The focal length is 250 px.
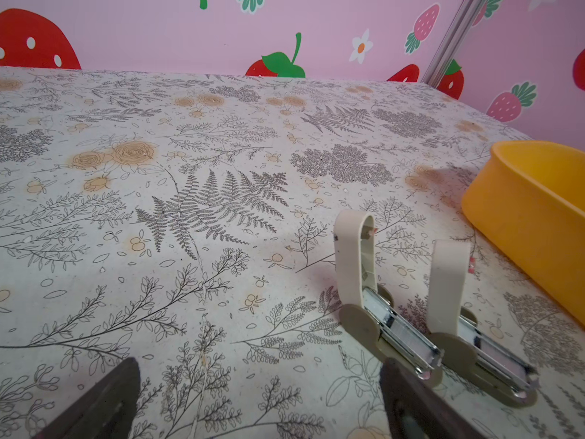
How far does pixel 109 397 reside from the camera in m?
0.066

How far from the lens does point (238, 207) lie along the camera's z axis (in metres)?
0.226

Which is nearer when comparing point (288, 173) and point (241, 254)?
point (241, 254)

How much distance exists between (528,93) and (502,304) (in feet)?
2.018

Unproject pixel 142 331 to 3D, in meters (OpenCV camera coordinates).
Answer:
(-0.090, 0.063, 0.134)

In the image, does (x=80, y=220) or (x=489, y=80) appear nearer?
(x=80, y=220)

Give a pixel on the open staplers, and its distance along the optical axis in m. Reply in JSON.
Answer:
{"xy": [369, 303], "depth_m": 0.163}

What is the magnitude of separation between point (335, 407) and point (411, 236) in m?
0.171

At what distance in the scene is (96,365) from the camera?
0.117 m

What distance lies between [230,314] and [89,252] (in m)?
0.111

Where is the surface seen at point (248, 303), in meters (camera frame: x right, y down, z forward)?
(-0.031, 0.054, 0.164)

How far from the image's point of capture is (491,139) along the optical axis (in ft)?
1.672

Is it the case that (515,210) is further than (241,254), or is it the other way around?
(515,210)

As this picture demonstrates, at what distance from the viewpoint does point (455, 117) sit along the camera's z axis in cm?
56.4

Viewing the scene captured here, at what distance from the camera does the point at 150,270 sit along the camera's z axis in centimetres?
16.1

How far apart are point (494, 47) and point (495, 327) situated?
0.715 metres

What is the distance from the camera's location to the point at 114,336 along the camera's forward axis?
0.421ft

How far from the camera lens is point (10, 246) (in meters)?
0.145
